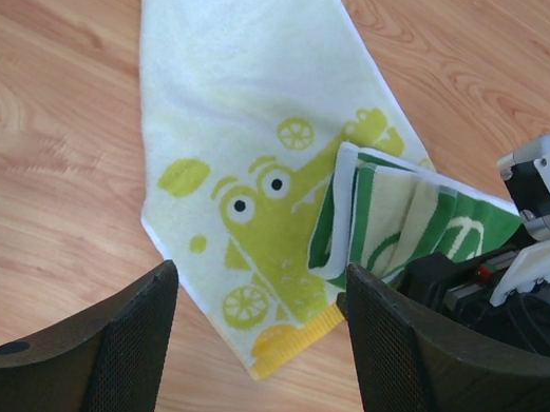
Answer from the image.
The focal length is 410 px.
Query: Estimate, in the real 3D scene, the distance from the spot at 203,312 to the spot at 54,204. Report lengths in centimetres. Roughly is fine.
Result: It comes to 14 cm.
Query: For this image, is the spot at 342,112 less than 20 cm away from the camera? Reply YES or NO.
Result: NO
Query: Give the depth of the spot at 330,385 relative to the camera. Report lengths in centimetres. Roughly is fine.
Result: Its depth is about 36 cm.
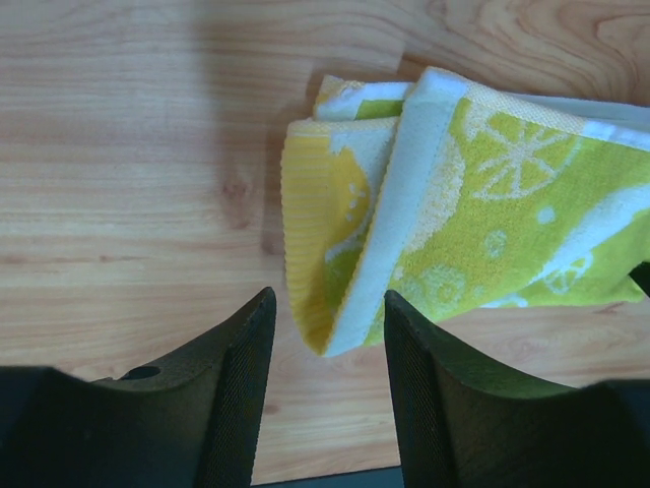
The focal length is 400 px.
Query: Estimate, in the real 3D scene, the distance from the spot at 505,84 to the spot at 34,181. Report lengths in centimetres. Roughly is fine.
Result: It comes to 20 cm.
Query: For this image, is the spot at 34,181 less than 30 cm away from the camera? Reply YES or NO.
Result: YES
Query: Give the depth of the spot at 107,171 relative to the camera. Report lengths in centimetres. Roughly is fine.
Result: Its depth is about 16 cm.
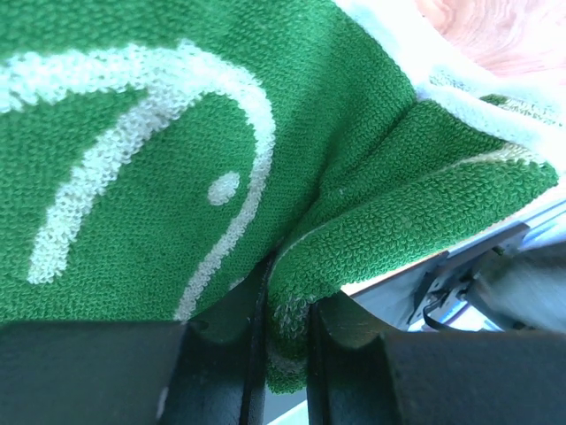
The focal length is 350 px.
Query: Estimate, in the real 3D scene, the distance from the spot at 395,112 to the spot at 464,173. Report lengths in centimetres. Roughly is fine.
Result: It comes to 3 cm.
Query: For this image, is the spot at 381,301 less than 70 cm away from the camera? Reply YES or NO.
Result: YES
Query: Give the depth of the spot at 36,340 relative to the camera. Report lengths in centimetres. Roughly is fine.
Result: Its depth is about 3 cm.
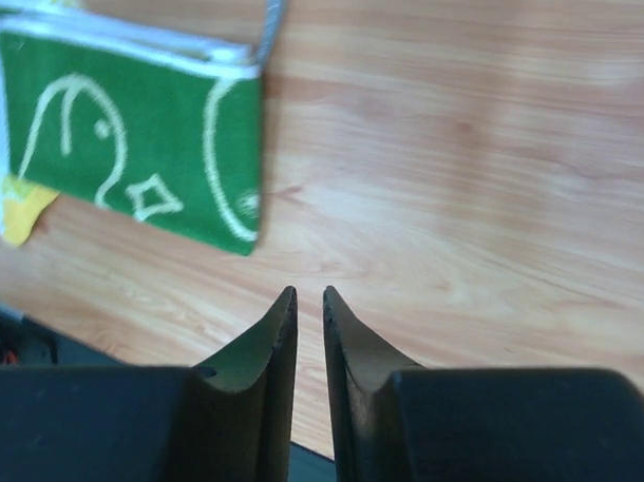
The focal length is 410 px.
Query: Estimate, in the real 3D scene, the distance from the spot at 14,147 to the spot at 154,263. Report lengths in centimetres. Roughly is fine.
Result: It comes to 14 cm.
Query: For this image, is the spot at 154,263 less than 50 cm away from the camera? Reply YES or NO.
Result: YES
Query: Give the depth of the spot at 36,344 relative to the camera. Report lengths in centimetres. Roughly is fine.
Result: Its depth is about 42 cm.
